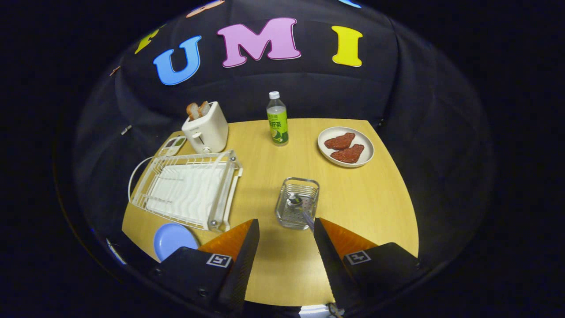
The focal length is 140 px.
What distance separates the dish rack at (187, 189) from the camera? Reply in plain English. The camera sees the dish rack at (187, 189) at a depth of 39.5 cm.
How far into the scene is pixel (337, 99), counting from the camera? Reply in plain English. The z-distance from the camera to pixel (337, 99) is 65.0 cm.
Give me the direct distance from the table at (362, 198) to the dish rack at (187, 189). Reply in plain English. A straight line from the table at (362, 198) to the dish rack at (187, 189) would be 53.7 cm long.
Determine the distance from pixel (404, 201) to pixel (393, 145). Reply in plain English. From pixel (404, 201) to pixel (393, 145) it is 56.3 cm.
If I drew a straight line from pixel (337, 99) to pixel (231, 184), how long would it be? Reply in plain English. As the crow flies, pixel (337, 99) to pixel (231, 184) is 67.8 cm.
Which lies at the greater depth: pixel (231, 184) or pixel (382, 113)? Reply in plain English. When pixel (231, 184) and pixel (382, 113) are compared by camera distance, the farther is pixel (382, 113).
